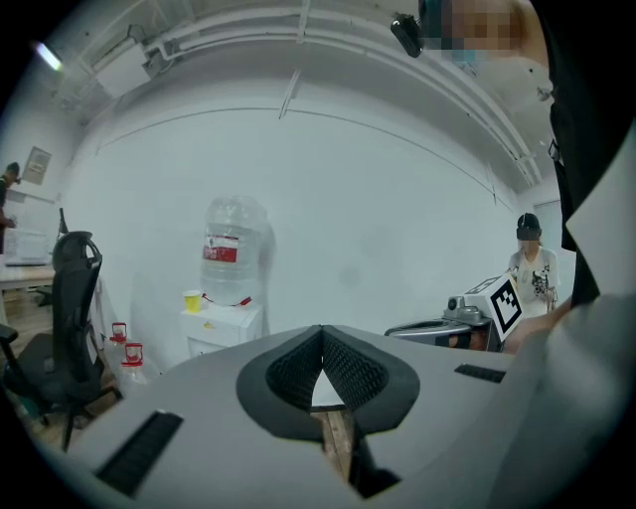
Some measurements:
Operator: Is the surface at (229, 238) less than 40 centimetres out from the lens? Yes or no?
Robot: No
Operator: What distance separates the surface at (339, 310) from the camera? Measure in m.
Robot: 0.836 metres
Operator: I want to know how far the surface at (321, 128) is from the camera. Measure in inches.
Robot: 34.0 inches
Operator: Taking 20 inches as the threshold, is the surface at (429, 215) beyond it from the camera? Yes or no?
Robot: Yes
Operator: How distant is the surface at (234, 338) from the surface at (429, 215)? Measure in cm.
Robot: 138.2 centimetres
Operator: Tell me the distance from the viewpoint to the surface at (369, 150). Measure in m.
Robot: 0.901 metres
